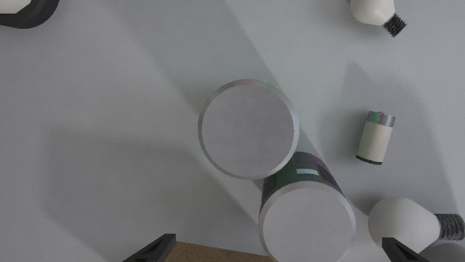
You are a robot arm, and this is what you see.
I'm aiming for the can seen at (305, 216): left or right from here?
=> right
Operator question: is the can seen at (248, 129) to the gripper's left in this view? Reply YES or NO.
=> YES
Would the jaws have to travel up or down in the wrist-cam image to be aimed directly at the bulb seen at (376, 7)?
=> up
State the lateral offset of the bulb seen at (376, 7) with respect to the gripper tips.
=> 8.6 cm right
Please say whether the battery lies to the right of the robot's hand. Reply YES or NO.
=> YES
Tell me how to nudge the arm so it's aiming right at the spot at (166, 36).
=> 11.6 cm left, then 11.8 cm up
